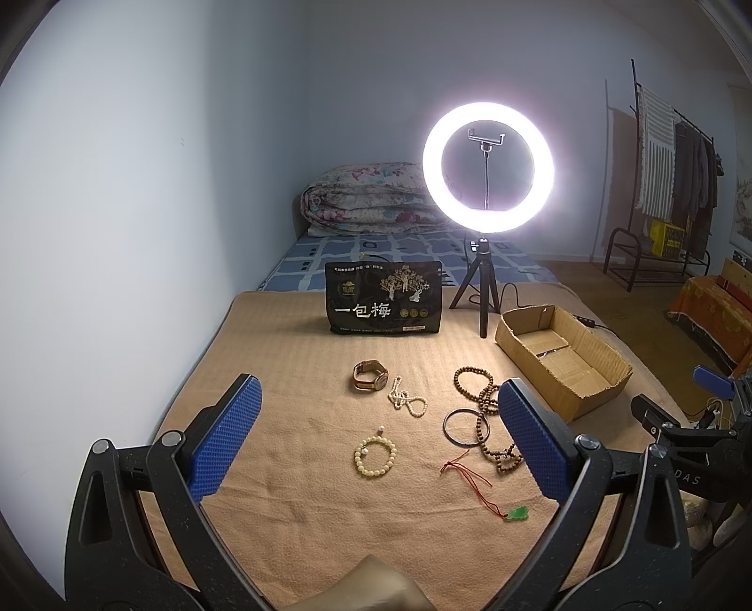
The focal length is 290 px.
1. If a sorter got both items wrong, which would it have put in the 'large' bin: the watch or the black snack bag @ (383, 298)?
the watch
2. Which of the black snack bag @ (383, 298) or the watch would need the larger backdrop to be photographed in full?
the black snack bag
